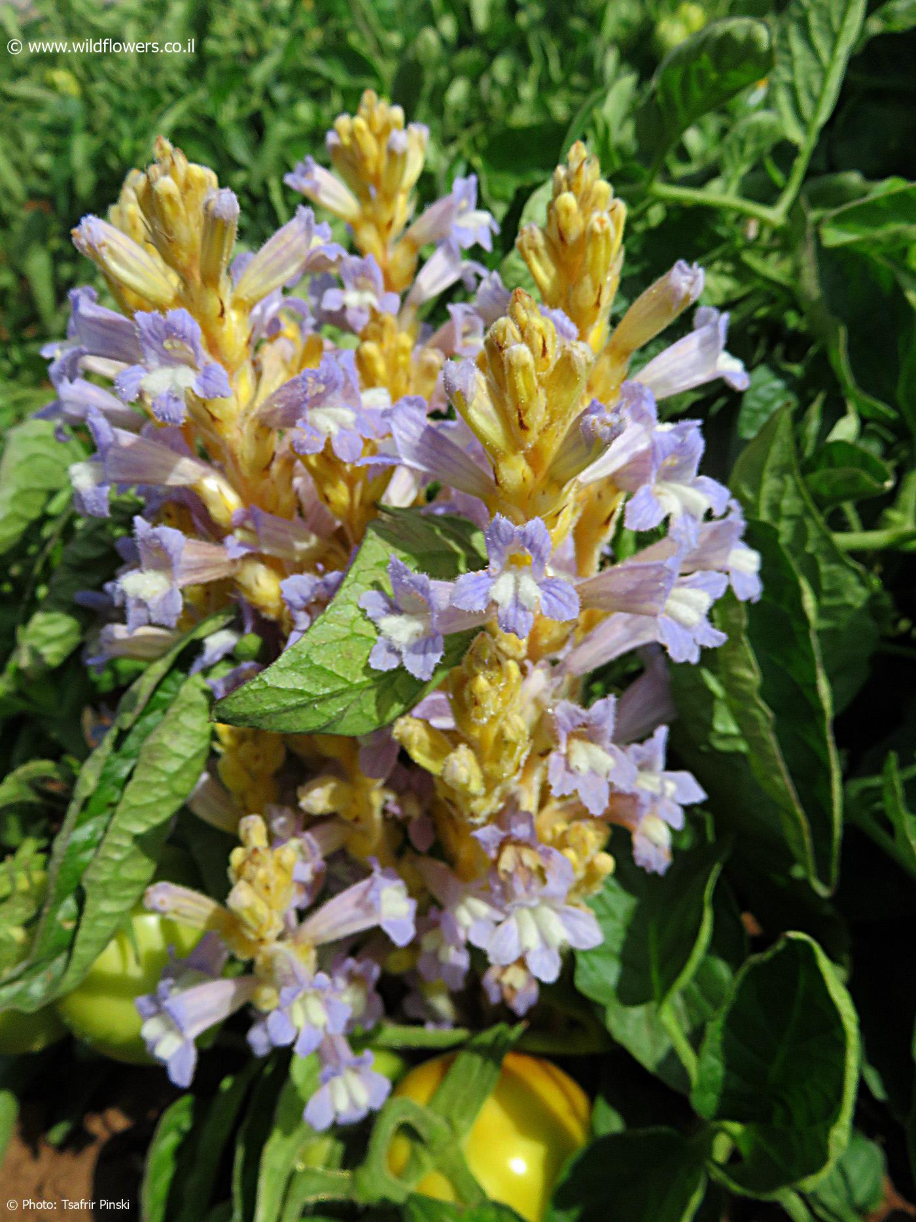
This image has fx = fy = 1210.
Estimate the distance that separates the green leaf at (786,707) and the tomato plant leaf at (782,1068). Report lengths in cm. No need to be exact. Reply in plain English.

They're about 10 centimeters apart.

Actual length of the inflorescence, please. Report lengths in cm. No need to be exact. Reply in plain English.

around 24 centimeters

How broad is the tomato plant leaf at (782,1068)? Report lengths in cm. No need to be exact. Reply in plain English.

That'd be about 4 centimeters.

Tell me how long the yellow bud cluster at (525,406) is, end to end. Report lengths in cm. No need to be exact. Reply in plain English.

That's around 5 centimeters.

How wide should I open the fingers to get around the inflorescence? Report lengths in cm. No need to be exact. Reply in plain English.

Around 16 centimeters across.

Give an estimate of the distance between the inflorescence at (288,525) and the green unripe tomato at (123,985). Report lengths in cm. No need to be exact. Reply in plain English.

roughly 17 centimeters

